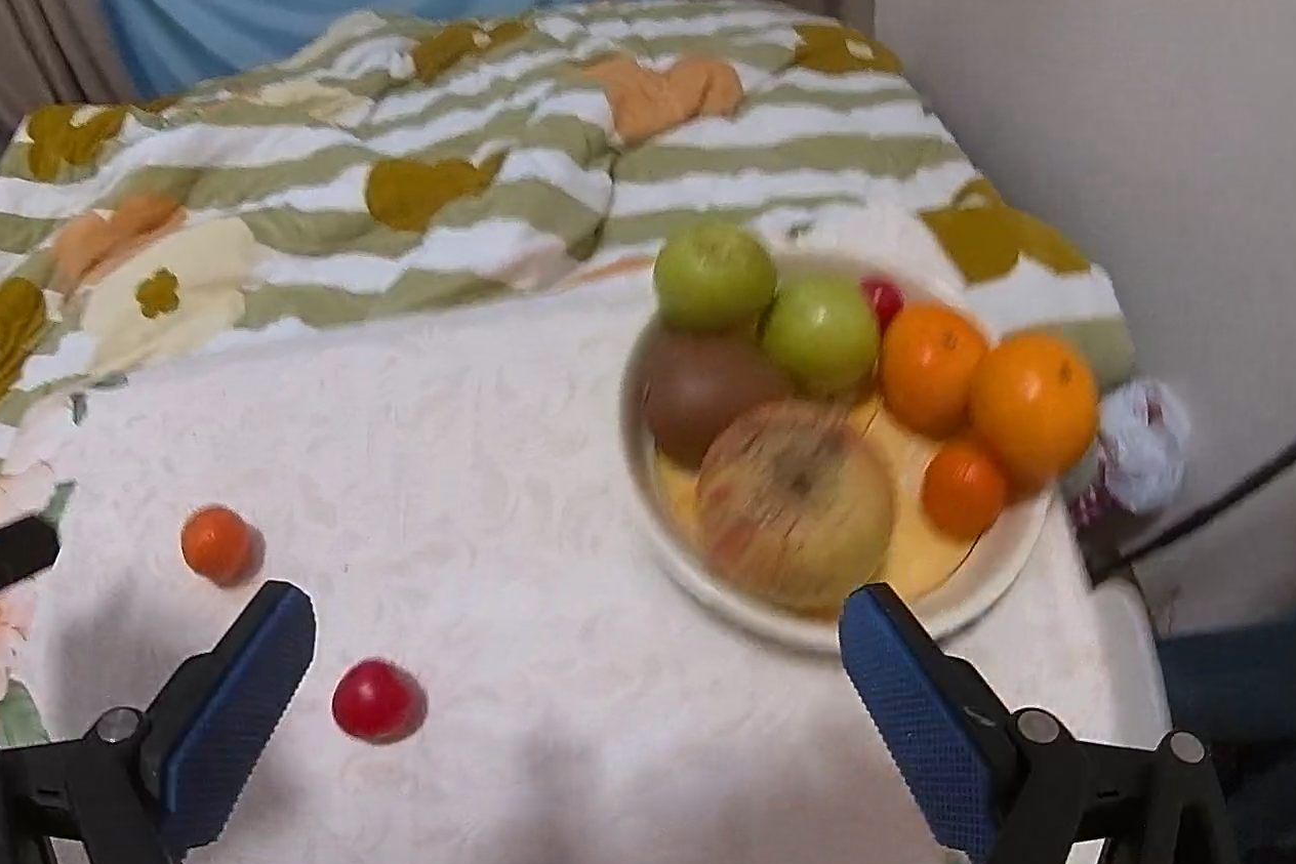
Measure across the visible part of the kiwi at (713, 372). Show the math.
Physical size ≈ 5.6 cm
Opposite edges: (646, 423), (753, 343)
Size in pixels = √((753 − 646)² + (423 − 343)²) = 134 px
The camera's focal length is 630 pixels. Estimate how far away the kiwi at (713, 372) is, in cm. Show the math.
Depth = focal length × physical size / size in pixels = 630 × 5.6 / 134 = 26.3 cm
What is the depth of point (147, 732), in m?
0.060
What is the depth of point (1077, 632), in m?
0.192
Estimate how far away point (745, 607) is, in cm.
20.2
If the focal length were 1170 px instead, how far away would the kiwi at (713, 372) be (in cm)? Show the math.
Depth = focal length × physical size / size in pixels = 1170 × 5.6 / 134 = 48.9 cm
